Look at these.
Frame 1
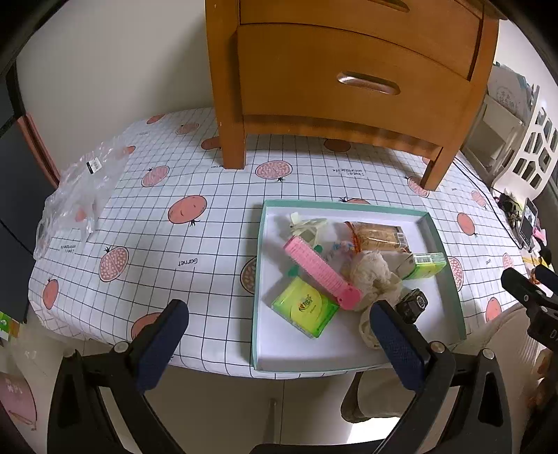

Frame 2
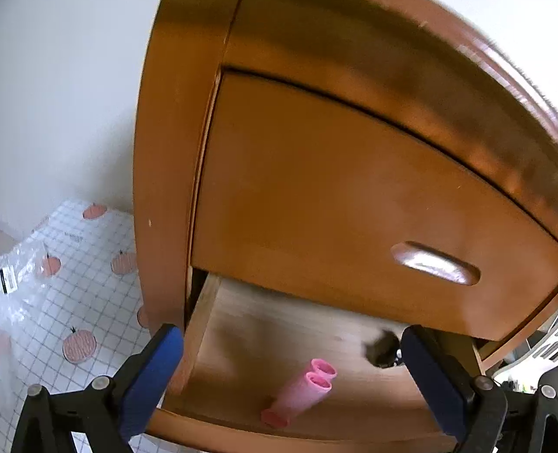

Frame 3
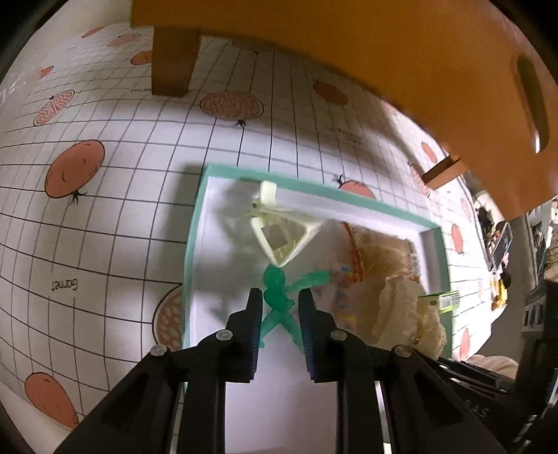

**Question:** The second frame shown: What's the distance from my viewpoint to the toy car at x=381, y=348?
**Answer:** Around 31 cm.

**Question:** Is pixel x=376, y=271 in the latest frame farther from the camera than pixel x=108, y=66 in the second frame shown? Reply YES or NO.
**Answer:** NO.

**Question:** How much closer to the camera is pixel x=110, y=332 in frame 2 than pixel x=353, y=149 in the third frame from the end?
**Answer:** 11 cm.

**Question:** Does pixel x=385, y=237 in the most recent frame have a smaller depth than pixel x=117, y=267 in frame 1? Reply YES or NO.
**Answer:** YES.

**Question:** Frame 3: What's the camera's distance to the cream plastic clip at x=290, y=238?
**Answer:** Around 14 cm.

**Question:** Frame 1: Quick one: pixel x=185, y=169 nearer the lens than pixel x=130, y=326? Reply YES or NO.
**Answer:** NO.

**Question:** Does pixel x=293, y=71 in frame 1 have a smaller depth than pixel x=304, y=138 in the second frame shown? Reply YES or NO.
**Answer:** NO.

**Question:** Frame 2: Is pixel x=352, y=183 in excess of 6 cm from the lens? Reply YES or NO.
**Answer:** YES.

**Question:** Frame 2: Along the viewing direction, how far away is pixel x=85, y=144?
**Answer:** Around 50 cm.

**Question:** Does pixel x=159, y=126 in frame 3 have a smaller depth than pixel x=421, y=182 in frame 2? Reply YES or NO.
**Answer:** NO.

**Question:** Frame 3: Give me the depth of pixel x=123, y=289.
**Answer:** Around 12 cm.

